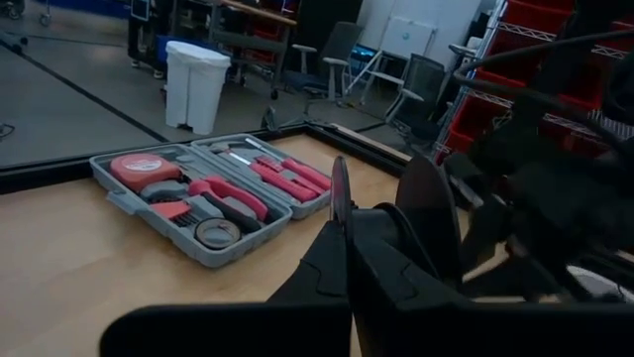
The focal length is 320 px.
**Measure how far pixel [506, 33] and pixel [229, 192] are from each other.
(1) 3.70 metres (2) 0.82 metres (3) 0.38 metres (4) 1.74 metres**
(4)

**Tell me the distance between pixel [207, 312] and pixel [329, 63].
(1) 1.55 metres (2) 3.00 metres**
(2)

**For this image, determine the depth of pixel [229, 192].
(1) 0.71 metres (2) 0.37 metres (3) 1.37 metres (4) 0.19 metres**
(2)

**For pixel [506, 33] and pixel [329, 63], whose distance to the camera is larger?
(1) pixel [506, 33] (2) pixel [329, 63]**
(2)

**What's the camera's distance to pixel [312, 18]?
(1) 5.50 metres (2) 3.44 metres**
(2)

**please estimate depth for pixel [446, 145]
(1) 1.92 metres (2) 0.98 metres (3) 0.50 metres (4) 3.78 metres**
(1)

